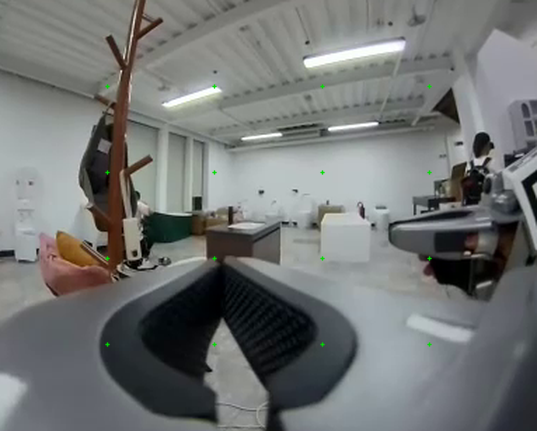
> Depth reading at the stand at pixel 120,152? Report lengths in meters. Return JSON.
{"answer_m": 0.38}
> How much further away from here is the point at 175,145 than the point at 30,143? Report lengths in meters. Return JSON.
{"answer_m": 2.88}
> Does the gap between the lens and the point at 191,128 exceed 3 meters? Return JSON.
{"answer": true}
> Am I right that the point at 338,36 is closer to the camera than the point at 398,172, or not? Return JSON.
{"answer": true}
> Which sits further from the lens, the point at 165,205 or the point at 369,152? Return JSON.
{"answer": "point at 369,152"}
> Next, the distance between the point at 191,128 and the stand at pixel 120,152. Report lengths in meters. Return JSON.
{"answer_m": 4.89}
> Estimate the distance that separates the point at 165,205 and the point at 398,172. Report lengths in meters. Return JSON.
{"answer_m": 5.53}
